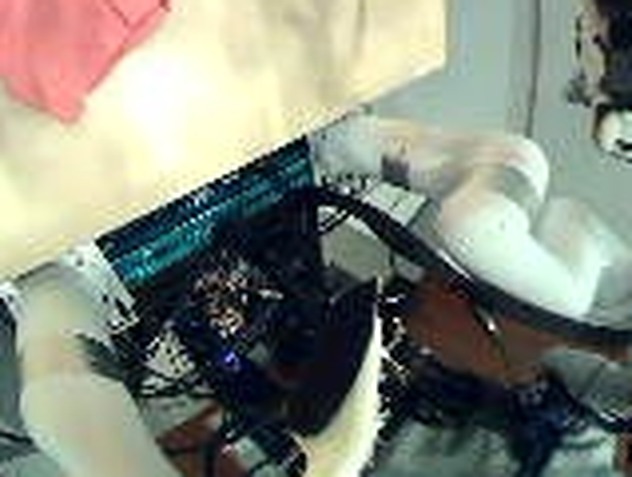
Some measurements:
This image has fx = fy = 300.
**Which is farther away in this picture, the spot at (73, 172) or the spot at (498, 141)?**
spot at (498, 141)

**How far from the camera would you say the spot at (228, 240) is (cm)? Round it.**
43

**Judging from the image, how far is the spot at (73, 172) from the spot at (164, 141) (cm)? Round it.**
9

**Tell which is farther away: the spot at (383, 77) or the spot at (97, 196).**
spot at (383, 77)

